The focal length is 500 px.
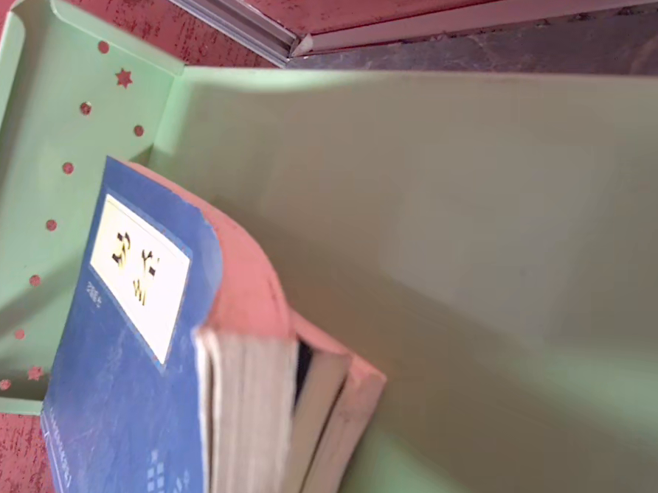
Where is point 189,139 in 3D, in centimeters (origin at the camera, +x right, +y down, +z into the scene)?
(-7.0, -4.9, 23.9)

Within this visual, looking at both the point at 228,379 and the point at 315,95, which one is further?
the point at 315,95

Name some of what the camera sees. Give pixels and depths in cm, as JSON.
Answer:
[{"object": "label", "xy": [140, 276], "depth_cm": 16.0}, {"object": "close book", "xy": [244, 420], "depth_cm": 7.4}]

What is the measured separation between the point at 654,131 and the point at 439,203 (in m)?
0.042

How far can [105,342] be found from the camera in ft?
0.582

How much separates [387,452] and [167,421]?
56 mm

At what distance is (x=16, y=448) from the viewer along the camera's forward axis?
59.3 centimetres

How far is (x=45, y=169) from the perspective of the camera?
23.4cm

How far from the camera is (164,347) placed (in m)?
0.133

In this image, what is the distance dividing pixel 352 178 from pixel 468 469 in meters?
0.079

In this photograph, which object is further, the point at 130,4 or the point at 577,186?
the point at 130,4

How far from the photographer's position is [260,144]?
19.2cm

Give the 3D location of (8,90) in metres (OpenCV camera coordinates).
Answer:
(-0.148, -0.068, 0.207)

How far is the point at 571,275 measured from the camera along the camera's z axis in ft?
0.346

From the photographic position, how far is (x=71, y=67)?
23.0cm

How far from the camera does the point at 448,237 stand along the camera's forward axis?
0.126 meters

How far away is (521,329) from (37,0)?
0.763ft

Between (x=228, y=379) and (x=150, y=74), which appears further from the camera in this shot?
(x=150, y=74)
